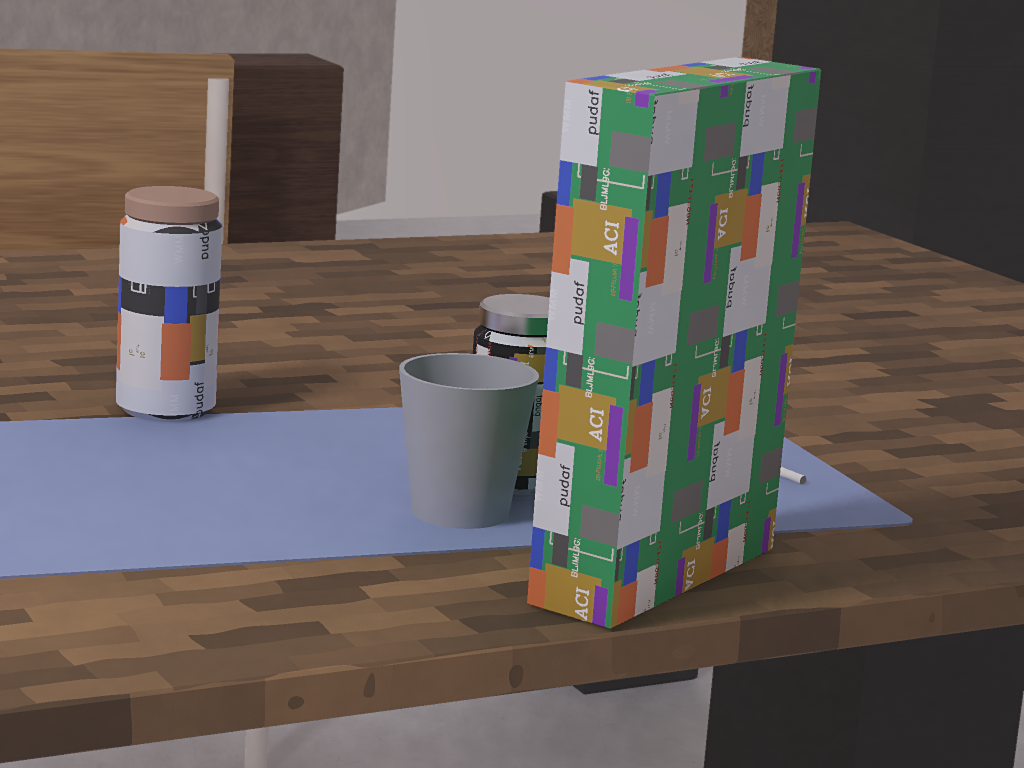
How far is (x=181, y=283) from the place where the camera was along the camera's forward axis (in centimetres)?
158.5

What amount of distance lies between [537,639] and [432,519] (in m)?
0.187

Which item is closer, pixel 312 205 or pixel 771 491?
pixel 771 491

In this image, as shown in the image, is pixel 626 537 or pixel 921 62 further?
pixel 921 62

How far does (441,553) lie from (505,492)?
0.226ft

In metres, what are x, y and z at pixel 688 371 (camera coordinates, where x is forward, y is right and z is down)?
(1.303, 0.097, -0.007)

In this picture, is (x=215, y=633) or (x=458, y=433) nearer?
(x=215, y=633)

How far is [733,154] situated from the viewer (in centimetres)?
129.6

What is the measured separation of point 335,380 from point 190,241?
0.696ft

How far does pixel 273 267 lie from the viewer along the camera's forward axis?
6.900 feet

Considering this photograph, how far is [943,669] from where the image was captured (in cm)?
268.8

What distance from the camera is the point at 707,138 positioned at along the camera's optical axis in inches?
49.91

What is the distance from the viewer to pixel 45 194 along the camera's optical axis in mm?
3086

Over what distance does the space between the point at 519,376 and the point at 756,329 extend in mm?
174

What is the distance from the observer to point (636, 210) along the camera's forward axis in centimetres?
123.2

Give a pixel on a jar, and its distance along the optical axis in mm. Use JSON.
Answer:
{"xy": [168, 303], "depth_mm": 1586}

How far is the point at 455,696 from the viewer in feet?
4.108

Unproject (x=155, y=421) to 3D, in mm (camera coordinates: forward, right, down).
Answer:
(1612, -242, 25)
